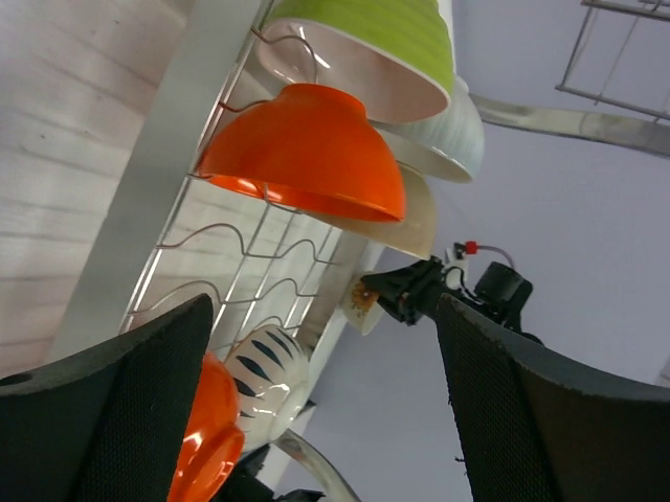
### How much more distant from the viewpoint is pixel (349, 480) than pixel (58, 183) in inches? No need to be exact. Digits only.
27

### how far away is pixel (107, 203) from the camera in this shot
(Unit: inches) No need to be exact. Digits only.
9

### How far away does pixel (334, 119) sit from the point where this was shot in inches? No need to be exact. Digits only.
7

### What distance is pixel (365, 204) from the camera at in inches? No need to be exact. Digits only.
7

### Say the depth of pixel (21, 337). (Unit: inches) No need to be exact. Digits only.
8

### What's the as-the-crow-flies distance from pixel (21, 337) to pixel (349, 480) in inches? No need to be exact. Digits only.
32

